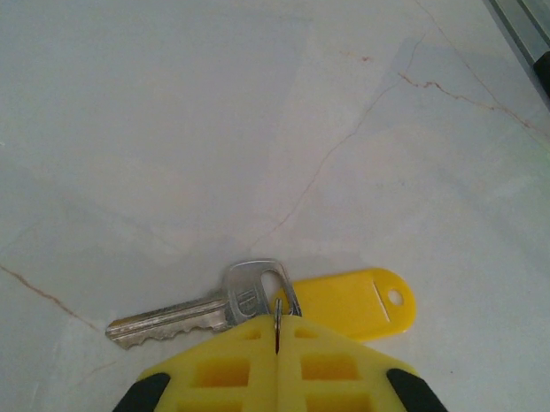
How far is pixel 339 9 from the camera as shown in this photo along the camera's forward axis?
0.20 m

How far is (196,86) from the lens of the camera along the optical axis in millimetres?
146

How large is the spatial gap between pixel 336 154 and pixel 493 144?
0.09 meters

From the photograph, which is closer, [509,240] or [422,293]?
[422,293]

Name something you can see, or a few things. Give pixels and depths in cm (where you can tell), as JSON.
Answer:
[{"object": "silver toothed metal key", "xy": [180, 319], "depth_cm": 9.7}, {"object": "tag", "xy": [357, 301], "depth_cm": 11.2}, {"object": "small wire ring", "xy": [278, 314]}]

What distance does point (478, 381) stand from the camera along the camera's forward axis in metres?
0.11

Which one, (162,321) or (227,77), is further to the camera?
(227,77)

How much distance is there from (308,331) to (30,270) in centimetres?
7.9

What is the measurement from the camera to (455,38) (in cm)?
21.7

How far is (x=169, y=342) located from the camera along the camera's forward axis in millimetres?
95

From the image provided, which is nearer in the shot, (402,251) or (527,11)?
(402,251)

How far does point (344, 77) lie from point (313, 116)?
3.5 cm

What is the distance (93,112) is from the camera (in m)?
0.13

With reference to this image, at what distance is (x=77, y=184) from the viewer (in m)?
0.11

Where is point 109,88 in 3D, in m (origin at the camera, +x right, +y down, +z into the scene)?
(-0.065, -0.046, 0.135)

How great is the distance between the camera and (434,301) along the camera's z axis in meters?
0.12

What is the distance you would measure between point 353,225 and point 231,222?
45mm

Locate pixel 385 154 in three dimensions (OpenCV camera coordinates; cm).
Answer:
(4.8, -2.2, 15.1)
